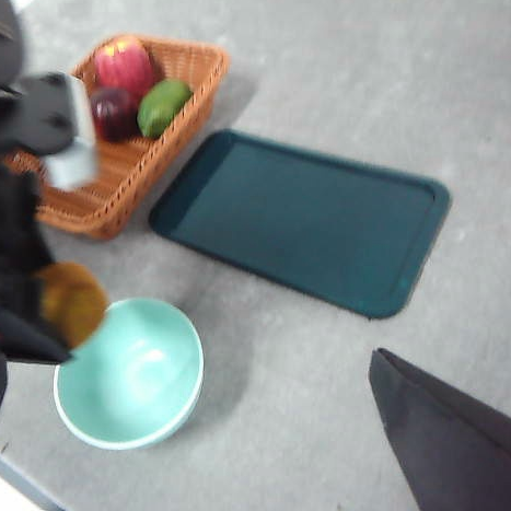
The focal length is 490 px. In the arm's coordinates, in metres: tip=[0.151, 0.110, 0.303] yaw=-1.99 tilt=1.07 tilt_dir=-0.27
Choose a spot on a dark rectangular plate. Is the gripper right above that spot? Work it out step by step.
Dark rectangular plate: pixel (305, 220)
Spot straight below the gripper: below the picture
Offset right in the picture ≈ 0.047 m
Offset up in the picture ≈ 0.272 m
Picture right, in the arm's axes = (cos(yaw), sin(yaw)) = (cos(-1.99), sin(-1.99)) = (-0.407, -0.913)
Picture up, in the arm's axes = (-sin(yaw), cos(yaw)) = (0.913, -0.407)
Move = offset right × picture right + offset up × picture up = 0.047 × (-0.407, -0.913) + 0.272 × (0.913, -0.407) = (0.229, -0.154) m
Goal = tip + move = (0.151, 0.110) + (0.229, -0.154) = (0.380, -0.044) m
Distance to move = √(0.229² + (-0.154)²) = 0.276 m
Lined up (within 0.02 m)? 0.276 ≥ 0.02, so no
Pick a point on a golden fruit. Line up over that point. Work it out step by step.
Golden fruit: pixel (72, 303)
Spot straight below the gripper: below the picture
Offset right in the picture ≈ -0.106 m
Offset up in the picture ≈ 0.108 m
Picture right, in the arm's axes = (cos(yaw), sin(yaw)) = (cos(-1.99), sin(-1.99)) = (-0.407, -0.913)
Picture up, in the arm's axes = (-sin(yaw), cos(yaw)) = (0.913, -0.407)
Move = offset right × picture right + offset up × picture up = -0.106 × (-0.407, -0.913) + 0.108 × (0.913, -0.407) = (0.142, 0.053) m
Goal = tip + move = (0.151, 0.110) + (0.142, 0.053) = (0.293, 0.163) m
Distance to move = √(0.142² + 0.053²) = 0.152 m
Lined up already (within 0.02 m)? 0.152 ≥ 0.02, so no
